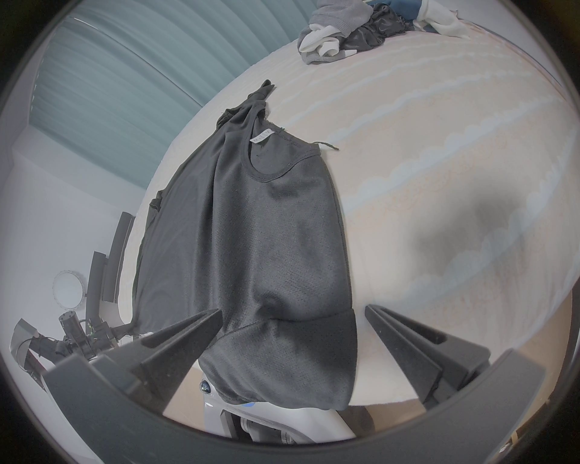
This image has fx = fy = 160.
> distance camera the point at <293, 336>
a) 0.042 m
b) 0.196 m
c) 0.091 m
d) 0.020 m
c
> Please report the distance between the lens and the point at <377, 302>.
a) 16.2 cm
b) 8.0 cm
b
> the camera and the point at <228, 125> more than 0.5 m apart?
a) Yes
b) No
b
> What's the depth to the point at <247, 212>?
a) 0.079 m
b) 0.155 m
b
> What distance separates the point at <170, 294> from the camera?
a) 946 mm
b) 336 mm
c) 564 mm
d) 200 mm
d
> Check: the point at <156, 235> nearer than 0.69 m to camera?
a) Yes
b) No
a
